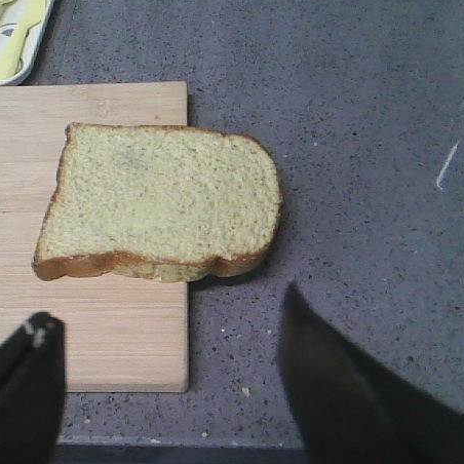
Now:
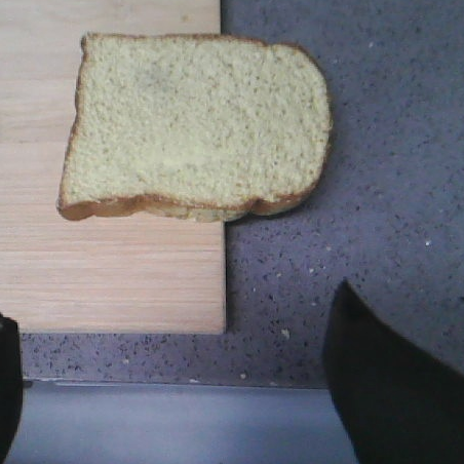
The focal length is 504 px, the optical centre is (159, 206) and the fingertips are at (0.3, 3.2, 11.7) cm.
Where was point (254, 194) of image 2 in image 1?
[213, 253]
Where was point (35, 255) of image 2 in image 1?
[6, 311]
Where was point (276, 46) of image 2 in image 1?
[233, 136]
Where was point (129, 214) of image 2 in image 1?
[99, 274]
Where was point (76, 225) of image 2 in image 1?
[48, 284]
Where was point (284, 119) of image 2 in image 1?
[240, 193]
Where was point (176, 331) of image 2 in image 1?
[138, 385]
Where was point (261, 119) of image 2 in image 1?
[220, 192]
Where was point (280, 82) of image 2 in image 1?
[237, 164]
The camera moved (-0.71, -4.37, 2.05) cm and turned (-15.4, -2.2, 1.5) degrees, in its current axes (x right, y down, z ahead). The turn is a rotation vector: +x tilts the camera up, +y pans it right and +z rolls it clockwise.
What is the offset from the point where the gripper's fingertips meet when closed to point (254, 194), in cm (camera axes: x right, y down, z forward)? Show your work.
Match in image 1: (213, 253)
Lens distortion: small
With the camera's turn undone = (213, 253) rotated by (15.4, 2.2, -1.5) degrees = (233, 115)
Shift in y = 115 - 194 = -79 px
Pixels from centre = 115 - 206 = -91 px
Depth = (focal length * move down - pixels from centre * move ahead) / shift = (504 * (-4.37) - (-91) * 2.05) / (-79) = (-2202.48 - (-186.55)) / (-79) = -2015.93 / (-79) = 25.5 cm
Right of the camera = (x - centre x) * depth / focal length = (254 - 159) * 25.5 / 504 = 4.8 cm
Down from the camera = (y - centre y) * depth / focal length = (194 - 206) * 25.5 / 504 = -0.6 cm
Offset = (right, down, depth) - fingertips = (4.8, -0.6, 25.5) - (0.3, 3.2, 11.7) = (4.5, -3.8, 13.8) cm
Would closing now pinch that exact spot? no
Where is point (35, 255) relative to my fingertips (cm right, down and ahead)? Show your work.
Match in image 1: (6, 311)
Lens distortion: small
With the camera's turn undone = (6, 311) rotated by (15.4, 2.2, -1.5) degrees = (31, 177)
Shift in y = 177 - 255 = -78 px
Pixels from centre = 177 - 206 = -29 px
Depth = (focal length * move down - pixels from centre * move ahead) / shift = (504 * (-4.37) - (-29) * 2.05) / (-78) = (-2202.48 - (-59.45)) / (-78) = -2143.03 / (-78) = 27.5 cm
Right of the camera = (x - centre x) * depth / focal length = (35 - 159) * 27.5 / 504 = -6.8 cm
Down from the camera = (y - centre y) * depth / focal length = (255 - 206) * 27.5 / 504 = 2.7 cm
Offset = (right, down, depth) - fingertips = (-6.8, 2.7, 27.5) - (0.3, 3.2, 11.7) = (-7.1, -0.5, 15.8) cm
Would closing now pinch that exact spot? no
